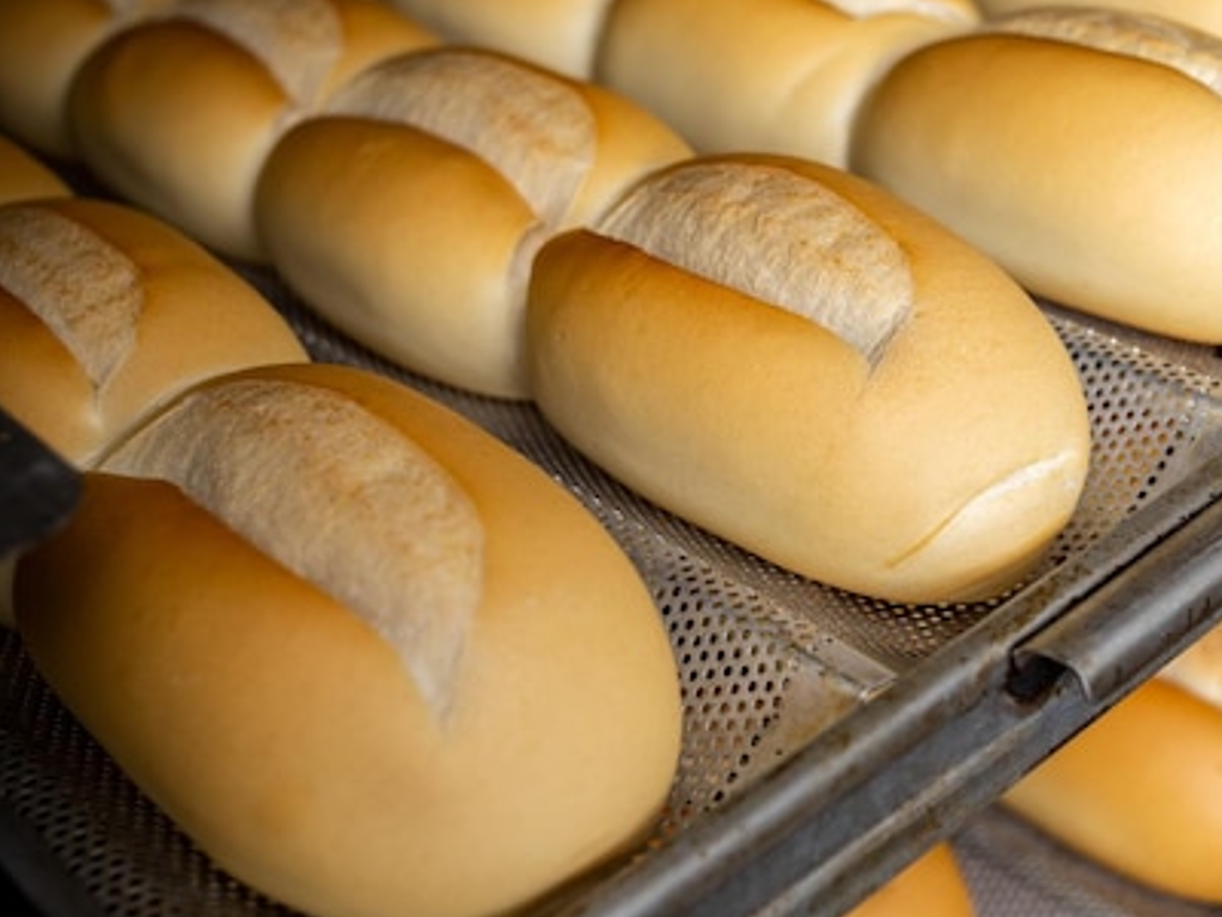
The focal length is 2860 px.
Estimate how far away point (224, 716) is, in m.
0.524
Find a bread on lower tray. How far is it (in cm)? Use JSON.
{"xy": [1211, 774], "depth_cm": 68.7}
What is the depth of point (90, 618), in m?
0.548
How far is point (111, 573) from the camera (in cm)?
54.9
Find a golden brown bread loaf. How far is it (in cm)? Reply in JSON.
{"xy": [358, 652], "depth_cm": 52.3}
